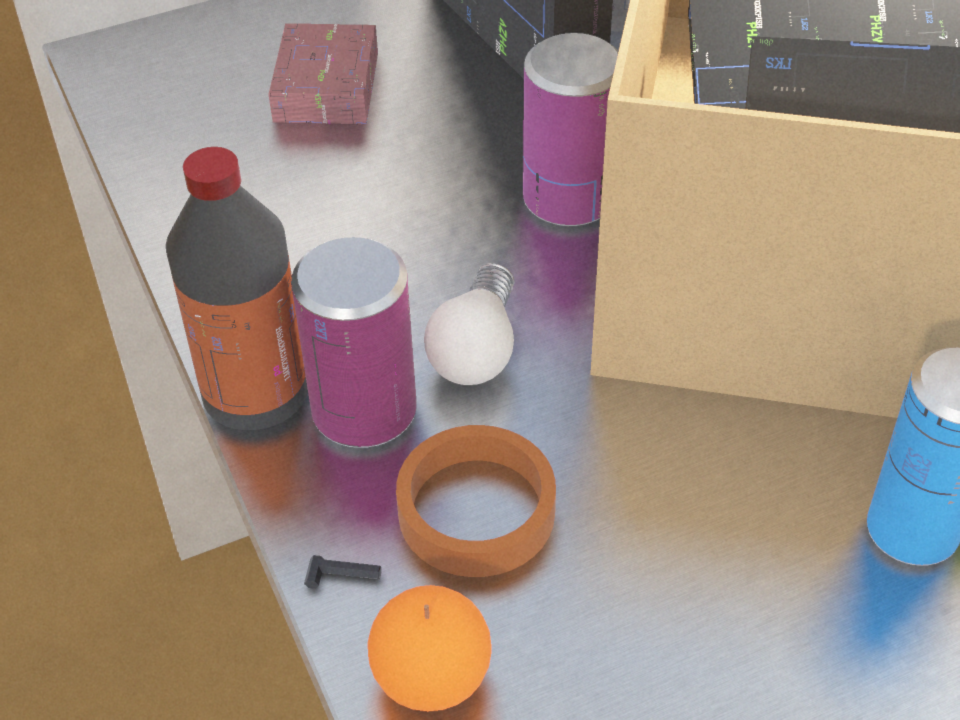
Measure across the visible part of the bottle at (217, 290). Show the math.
Real size ≈ 6.5 cm
Opposite edges: (177, 297), (290, 278)
Apparent size = √((290 - 177)² + (297 - 278)²) = 115 px
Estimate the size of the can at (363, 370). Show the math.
Real size ≈ 13.1 cm
Opposite edges: (342, 238), (375, 445)
Apparent size = √((375 - 342)² + (445 - 238)²) = 210 px
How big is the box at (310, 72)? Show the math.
Real size ≈ 7.6 cm
Opposite edges: (274, 72), (374, 74)
Apparent size = √((374 - 274)² + (74 - 72)²) = 100 px
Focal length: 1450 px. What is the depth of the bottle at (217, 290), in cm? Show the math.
Distance from the camera = focal length × real size / apparent size = 1450 × 6.5 / 115 = 82.0 cm
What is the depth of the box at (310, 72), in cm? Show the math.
Distance from the camera = focal length × real size / apparent size = 1450 × 7.6 / 100 = 110.2 cm
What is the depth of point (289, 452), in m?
0.89
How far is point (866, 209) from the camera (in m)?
0.79
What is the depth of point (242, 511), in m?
0.87
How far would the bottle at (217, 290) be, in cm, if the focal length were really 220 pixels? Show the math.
Distance from the camera = focal length × real size / apparent size = 220 × 6.5 / 115 = 12.4 cm
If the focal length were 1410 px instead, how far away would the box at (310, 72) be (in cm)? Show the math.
Distance from the camera = focal length × real size / apparent size = 1410 × 7.6 / 100 = 107.2 cm
